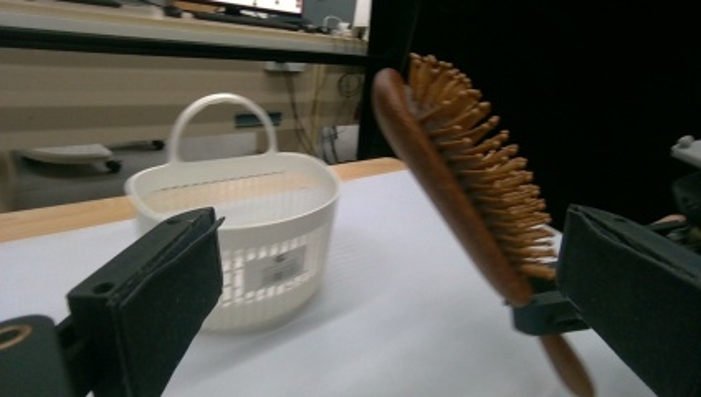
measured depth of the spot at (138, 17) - 113.9cm
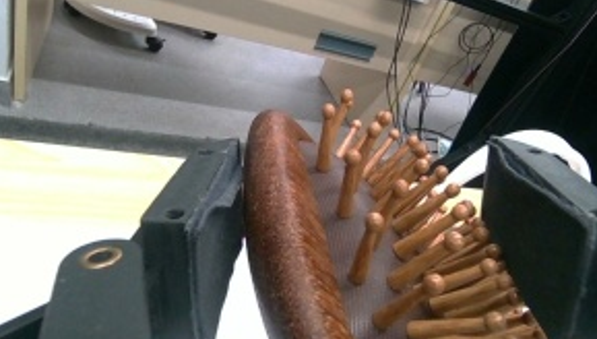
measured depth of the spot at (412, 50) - 147.9cm
